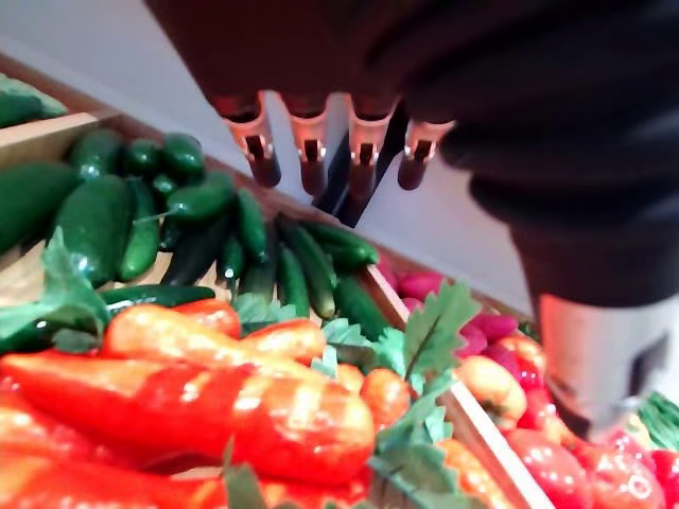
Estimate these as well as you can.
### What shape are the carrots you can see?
They are long and tapered, like narrow cones.

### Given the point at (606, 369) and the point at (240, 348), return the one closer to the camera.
The point at (606, 369)

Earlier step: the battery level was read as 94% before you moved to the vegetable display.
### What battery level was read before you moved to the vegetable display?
94%

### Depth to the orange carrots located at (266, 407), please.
Approximately 99mm

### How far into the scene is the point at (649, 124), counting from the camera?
Approximately 46mm

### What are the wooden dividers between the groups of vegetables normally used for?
They are used to keep different kinds of items separated.

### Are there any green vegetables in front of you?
Yes, there are green vegetables in view.

